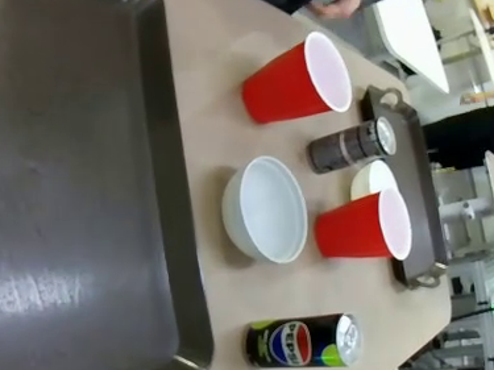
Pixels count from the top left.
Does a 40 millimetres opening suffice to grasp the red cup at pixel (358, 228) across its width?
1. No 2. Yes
1
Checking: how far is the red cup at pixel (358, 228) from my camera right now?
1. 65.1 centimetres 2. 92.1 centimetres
1
